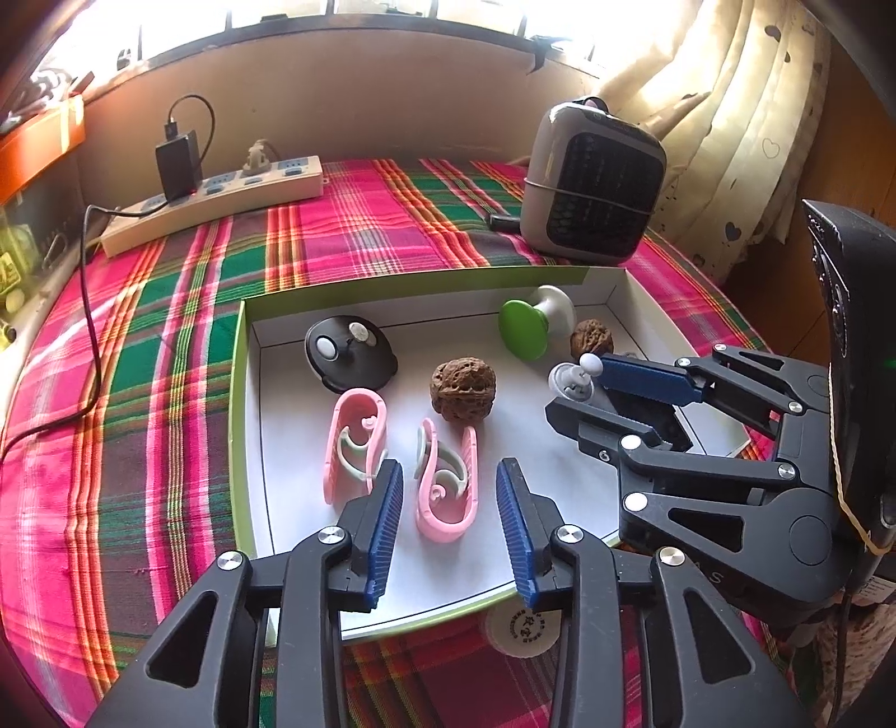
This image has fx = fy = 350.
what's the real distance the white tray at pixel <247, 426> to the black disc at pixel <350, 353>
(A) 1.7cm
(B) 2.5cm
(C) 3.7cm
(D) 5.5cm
D
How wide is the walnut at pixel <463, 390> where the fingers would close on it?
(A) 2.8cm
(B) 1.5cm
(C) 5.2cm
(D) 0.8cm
A
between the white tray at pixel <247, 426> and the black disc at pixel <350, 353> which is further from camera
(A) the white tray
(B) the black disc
B
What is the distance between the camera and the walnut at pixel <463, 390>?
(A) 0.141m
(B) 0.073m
A
